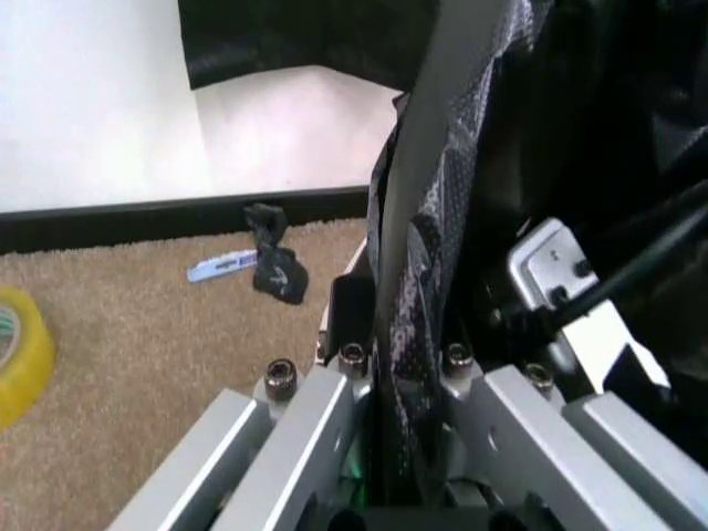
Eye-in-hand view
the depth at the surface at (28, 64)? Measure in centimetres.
36.5 cm or so.
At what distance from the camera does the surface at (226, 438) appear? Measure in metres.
About 0.071 m.
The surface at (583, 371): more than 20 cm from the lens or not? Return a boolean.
false
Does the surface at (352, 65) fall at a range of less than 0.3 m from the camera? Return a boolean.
false
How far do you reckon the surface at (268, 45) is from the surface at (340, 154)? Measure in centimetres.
Somewhere around 18.9 cm.
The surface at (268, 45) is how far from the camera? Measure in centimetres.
It's 41.0 cm away.
